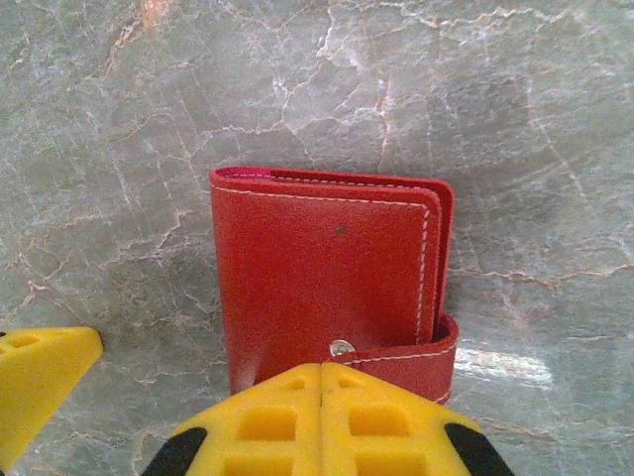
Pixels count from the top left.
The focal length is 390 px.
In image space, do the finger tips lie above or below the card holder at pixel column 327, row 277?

below

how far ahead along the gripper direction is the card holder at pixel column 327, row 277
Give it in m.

0.026 m

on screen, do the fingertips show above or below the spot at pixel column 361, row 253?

below

